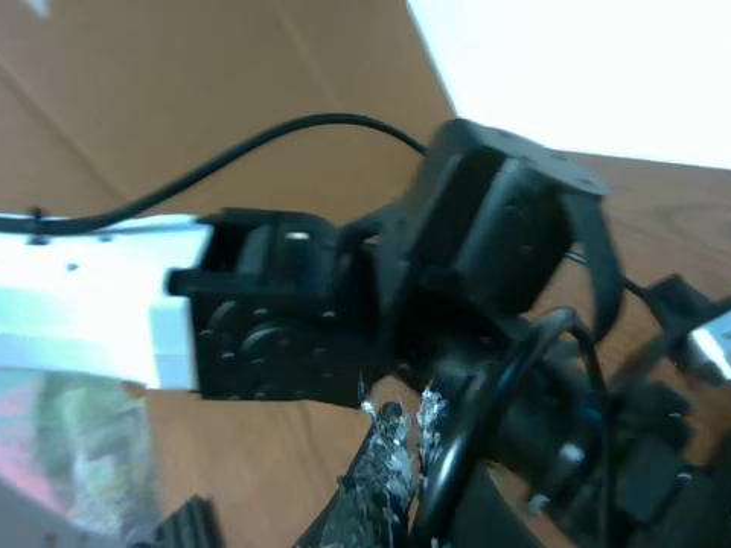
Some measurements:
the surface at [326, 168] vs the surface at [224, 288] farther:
the surface at [326, 168]
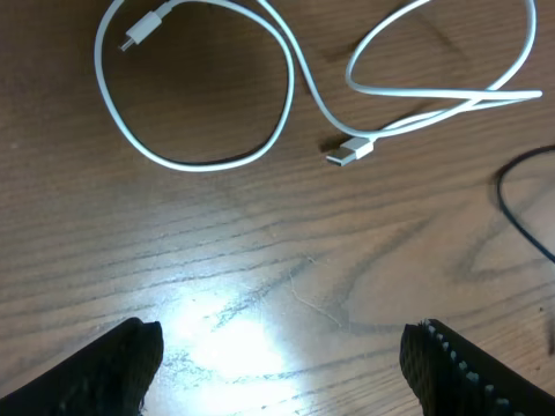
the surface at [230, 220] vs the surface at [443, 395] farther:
the surface at [230, 220]
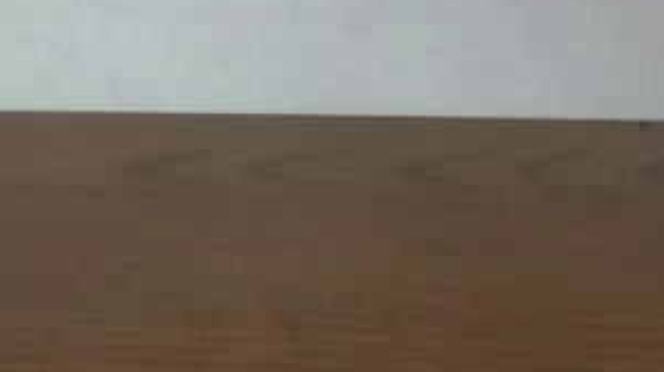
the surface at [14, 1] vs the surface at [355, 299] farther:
the surface at [14, 1]
